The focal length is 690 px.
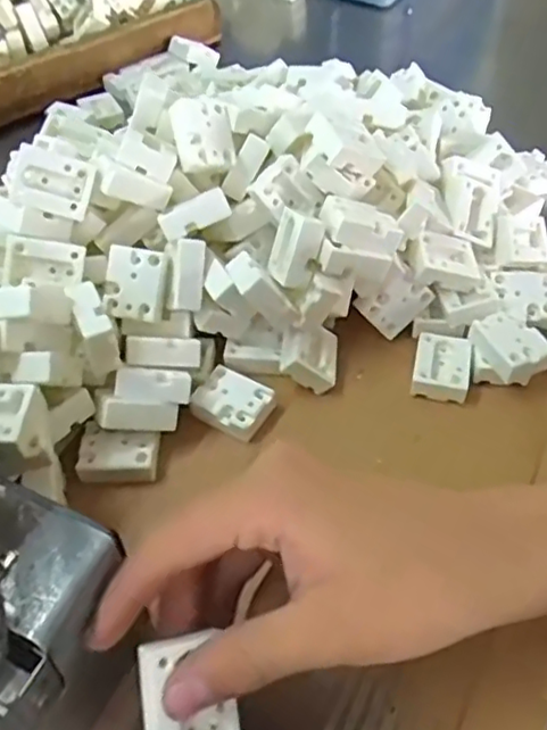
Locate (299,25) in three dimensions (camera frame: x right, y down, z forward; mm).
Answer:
(28, -365, 727)

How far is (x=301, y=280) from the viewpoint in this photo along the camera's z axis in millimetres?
343

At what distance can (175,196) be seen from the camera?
367mm

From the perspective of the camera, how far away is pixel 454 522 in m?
0.230

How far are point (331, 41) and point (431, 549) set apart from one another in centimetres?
65.1

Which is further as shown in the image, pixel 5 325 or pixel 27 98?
pixel 27 98

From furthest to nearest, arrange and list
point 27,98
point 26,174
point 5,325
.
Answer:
point 27,98 → point 26,174 → point 5,325

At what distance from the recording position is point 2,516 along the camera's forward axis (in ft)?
0.770

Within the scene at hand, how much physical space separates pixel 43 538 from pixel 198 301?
155 millimetres

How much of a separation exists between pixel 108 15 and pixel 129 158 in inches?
11.90

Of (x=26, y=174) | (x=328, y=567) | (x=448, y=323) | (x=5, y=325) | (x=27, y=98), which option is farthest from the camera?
(x=27, y=98)

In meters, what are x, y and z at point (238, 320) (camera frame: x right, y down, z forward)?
(-0.018, -0.024, 0.356)

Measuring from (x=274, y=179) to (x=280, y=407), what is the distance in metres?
0.119

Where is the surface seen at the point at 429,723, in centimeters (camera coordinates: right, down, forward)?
(5.8, 13.3, 26.2)

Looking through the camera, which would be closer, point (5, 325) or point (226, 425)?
point (5, 325)

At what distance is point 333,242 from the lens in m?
0.339

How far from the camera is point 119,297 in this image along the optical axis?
34.5cm

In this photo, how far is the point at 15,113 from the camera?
21.57 inches

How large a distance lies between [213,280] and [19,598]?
180 mm

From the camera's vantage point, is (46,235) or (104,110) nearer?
(46,235)

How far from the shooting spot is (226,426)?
346mm

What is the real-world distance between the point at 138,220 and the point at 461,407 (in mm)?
194

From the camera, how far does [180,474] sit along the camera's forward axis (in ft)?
1.108
